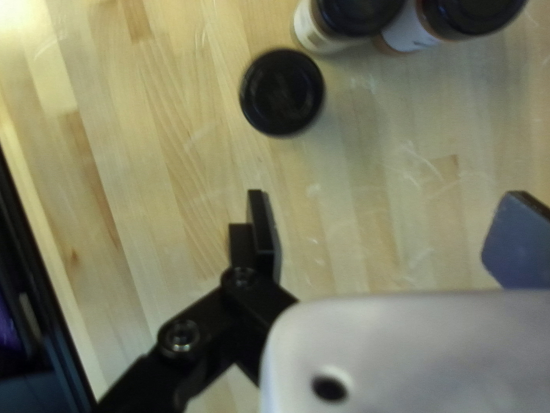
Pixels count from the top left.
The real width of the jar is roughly 4.4 centimeters.
